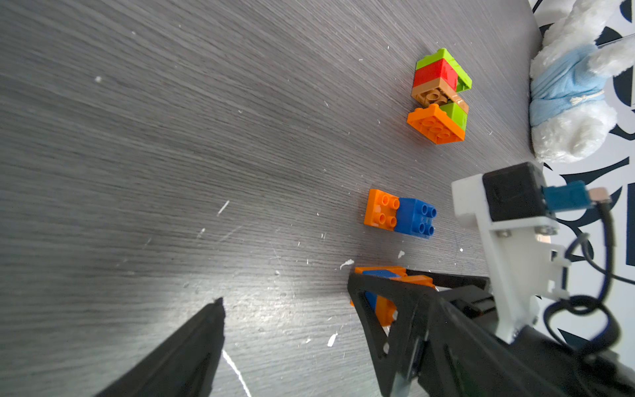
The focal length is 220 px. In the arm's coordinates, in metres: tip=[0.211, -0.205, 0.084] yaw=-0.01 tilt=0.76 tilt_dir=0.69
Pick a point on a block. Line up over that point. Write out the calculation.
Block: pixel (382, 205)
Where the gripper would land: (262, 270)
Gap right in the image ≈ 0.110 m
Gap up in the image ≈ 0.037 m
Image right, in the arm's axes = (cos(yaw), sin(yaw)) = (cos(-0.01), sin(-0.01)) = (1.000, -0.010)
Image up, in the arm's axes = (-sin(yaw), cos(yaw)) = (0.010, 1.000)
Move = gap right × image right + gap up × image up = 0.110 × (1.000, -0.010) + 0.037 × (0.010, 1.000) = (0.110, 0.036) m
Goal = tip + move = (0.211, -0.205) + (0.110, 0.036) = (0.321, -0.169) m
Length of the move = √(0.110² + 0.036²) = 0.116 m
Lined up to begin with (within 0.02 m)? 0.116 ≥ 0.02, so no
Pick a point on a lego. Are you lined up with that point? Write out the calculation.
Lego: pixel (415, 212)
Where the gripper would land: (262, 270)
Gap right in the image ≈ 0.132 m
Gap up in the image ≈ 0.031 m
Image right, in the arm's axes = (cos(yaw), sin(yaw)) = (cos(-0.01), sin(-0.01)) = (1.000, -0.010)
Image up, in the arm's axes = (-sin(yaw), cos(yaw)) = (0.010, 1.000)
Move = gap right × image right + gap up × image up = 0.132 × (1.000, -0.010) + 0.031 × (0.010, 1.000) = (0.132, 0.030) m
Goal = tip + move = (0.211, -0.205) + (0.132, 0.030) = (0.343, -0.175) m
Length of the move = √(0.132² + 0.030²) = 0.135 m
Lined up (within 0.02 m)? 0.135 ≥ 0.02, so no
